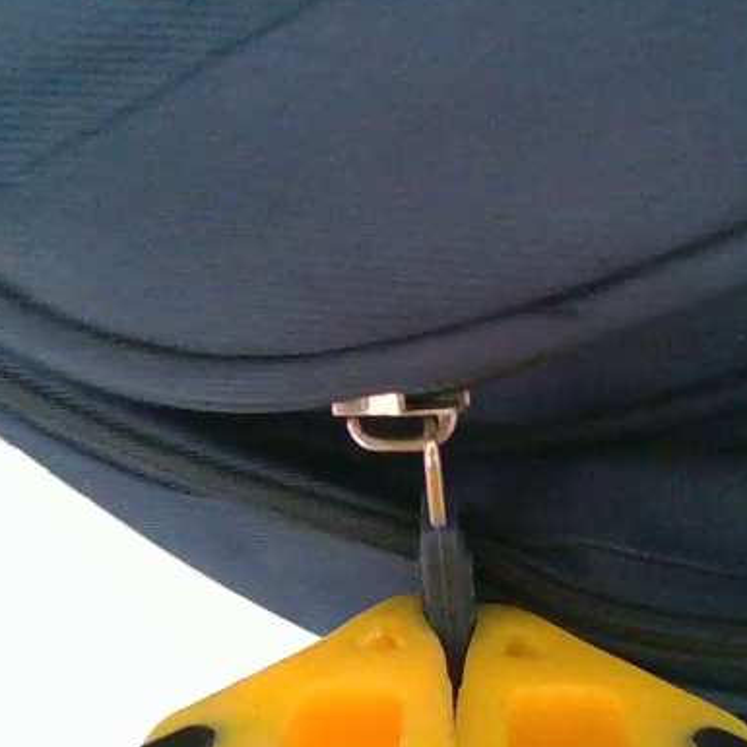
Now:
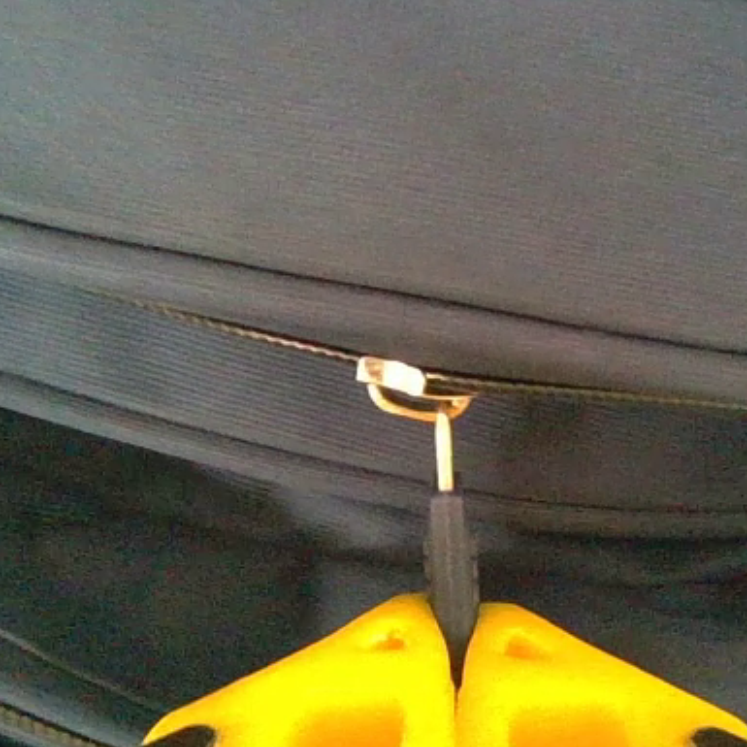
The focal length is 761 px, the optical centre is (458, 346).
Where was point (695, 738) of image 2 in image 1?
on the gripper
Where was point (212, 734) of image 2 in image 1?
on the gripper
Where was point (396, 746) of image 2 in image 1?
on the gripper
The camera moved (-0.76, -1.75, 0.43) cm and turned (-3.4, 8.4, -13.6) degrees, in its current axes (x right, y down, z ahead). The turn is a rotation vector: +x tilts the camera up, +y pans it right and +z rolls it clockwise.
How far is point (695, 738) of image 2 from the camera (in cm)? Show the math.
Match in image 1: it moves with the camera, so can't triangulate
Depth by eye: about 6.2 cm
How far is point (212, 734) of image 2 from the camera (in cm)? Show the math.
Match in image 1: it moves with the camera, so can't triangulate
Depth by eye: about 6.3 cm
